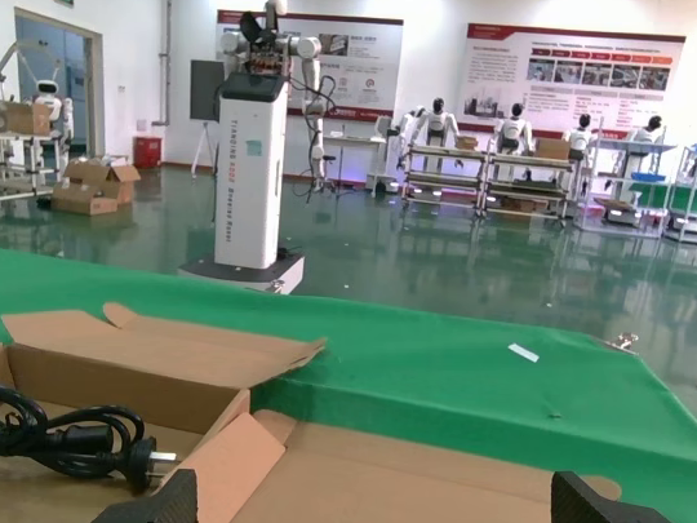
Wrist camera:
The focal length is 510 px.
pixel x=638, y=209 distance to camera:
571.8 cm
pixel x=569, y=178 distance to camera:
593.3 cm
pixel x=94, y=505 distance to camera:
35.3 cm
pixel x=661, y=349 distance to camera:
286.8 cm
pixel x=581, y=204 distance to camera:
603.0 cm
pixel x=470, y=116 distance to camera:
637.0 cm
